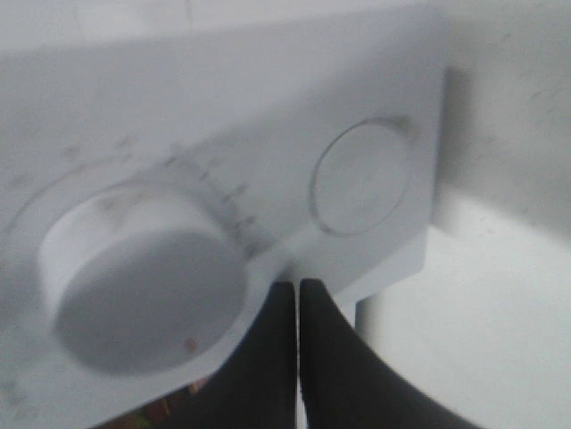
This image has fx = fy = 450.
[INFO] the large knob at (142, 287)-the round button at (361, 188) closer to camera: the large knob
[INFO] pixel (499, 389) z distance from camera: 15.3cm
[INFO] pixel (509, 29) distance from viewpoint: 11.9cm
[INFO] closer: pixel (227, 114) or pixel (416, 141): pixel (227, 114)
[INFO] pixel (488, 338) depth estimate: 15.2cm
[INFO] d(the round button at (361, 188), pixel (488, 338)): 7.6cm
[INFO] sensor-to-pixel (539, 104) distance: 11.7cm
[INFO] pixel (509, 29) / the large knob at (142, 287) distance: 11.1cm
